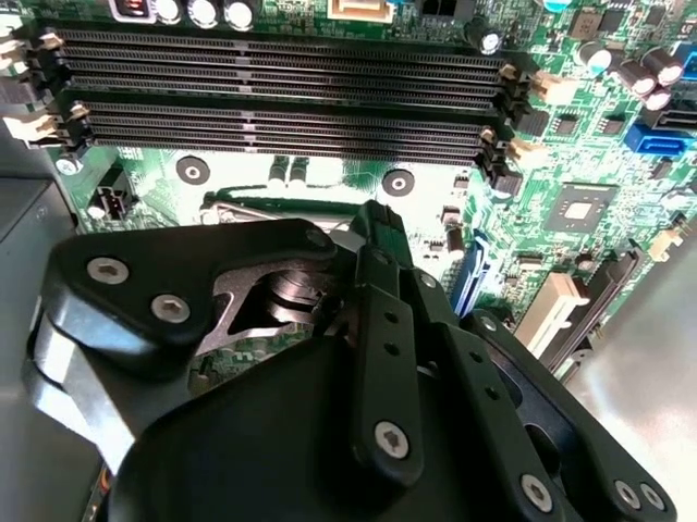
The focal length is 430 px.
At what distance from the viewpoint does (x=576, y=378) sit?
0.839 feet

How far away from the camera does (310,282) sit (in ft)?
0.38

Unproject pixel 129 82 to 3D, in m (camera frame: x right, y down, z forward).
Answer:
(-0.065, -0.053, 0.127)

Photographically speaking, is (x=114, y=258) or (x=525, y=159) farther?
(x=525, y=159)

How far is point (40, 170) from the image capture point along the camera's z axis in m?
0.17

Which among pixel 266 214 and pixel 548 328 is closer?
pixel 266 214

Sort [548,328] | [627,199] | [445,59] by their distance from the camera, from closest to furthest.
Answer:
[445,59] → [627,199] → [548,328]

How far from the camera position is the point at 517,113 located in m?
0.12

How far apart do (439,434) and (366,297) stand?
3.2cm

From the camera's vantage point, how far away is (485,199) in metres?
0.17

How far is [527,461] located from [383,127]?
0.10 meters

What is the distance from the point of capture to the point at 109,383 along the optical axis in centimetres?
6.7

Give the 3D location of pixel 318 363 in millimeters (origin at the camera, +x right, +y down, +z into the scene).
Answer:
(-5, 20, 82)

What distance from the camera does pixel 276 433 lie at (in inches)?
2.56

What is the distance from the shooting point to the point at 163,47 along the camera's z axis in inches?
4.78

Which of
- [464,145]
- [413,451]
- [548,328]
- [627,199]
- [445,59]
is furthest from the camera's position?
[548,328]

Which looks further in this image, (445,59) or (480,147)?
(480,147)

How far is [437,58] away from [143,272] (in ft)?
0.32

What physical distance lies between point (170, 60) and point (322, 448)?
0.11 meters

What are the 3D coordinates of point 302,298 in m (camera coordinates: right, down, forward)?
(-0.012, 0.011, 0.115)

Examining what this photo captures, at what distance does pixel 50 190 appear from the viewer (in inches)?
6.59

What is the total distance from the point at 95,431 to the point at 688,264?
225mm

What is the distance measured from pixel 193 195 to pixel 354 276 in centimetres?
8.3
